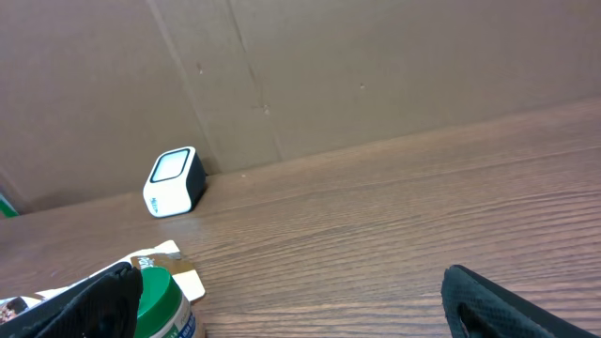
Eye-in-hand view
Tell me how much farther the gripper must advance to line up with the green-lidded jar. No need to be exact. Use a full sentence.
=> The forward distance from the fingertips along the approach axis to the green-lidded jar is 106 millimetres.
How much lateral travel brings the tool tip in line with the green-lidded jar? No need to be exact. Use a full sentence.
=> The lateral move that lines the hand up with the green-lidded jar is 112 millimetres to the left.
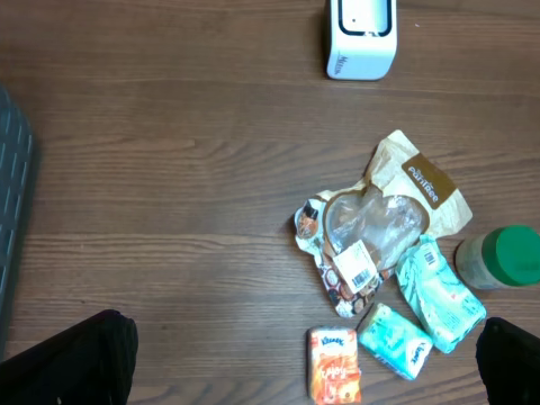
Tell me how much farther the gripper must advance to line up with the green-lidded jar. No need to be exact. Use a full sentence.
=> The forward distance from the fingertips along the approach axis to the green-lidded jar is 253 millimetres.
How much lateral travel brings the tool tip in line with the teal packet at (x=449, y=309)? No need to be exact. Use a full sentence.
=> The lateral move that lines the hand up with the teal packet at (x=449, y=309) is 169 millimetres to the right.
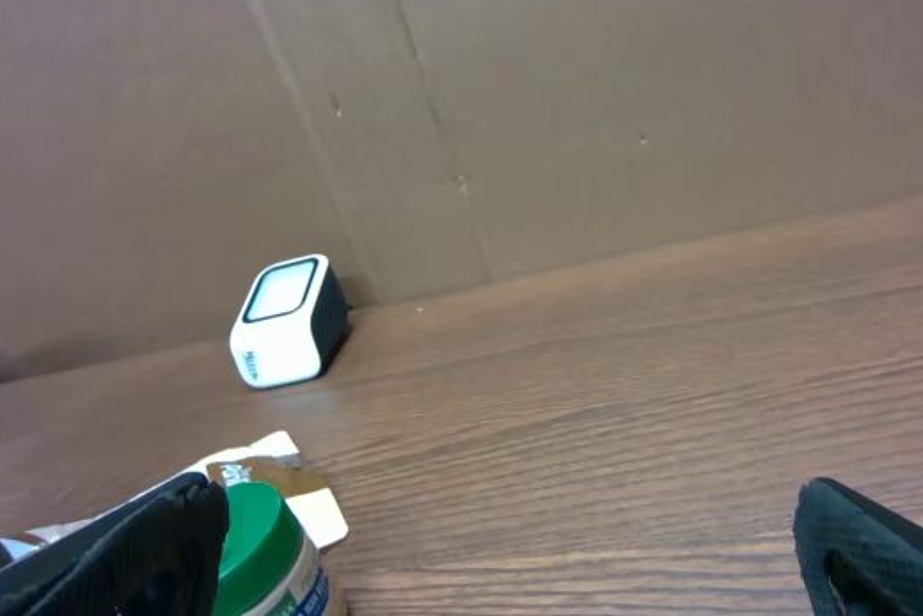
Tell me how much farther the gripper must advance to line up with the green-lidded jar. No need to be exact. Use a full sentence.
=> The forward distance from the fingertips along the approach axis to the green-lidded jar is 106 millimetres.
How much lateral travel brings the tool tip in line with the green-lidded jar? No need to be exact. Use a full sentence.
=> The lateral move that lines the hand up with the green-lidded jar is 111 millimetres to the left.
